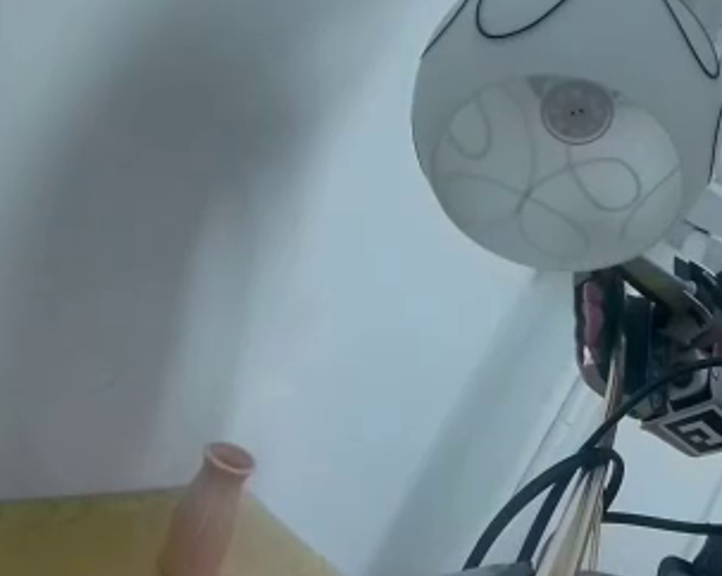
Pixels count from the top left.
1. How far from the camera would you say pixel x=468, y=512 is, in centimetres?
95.2 centimetres
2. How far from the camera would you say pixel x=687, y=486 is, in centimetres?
75.0 centimetres
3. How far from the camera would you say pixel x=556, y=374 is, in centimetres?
97.2 centimetres
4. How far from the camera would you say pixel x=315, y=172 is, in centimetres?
41.3 centimetres
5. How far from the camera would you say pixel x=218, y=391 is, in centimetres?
43.0 centimetres
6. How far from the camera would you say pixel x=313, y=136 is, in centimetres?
38.6 centimetres
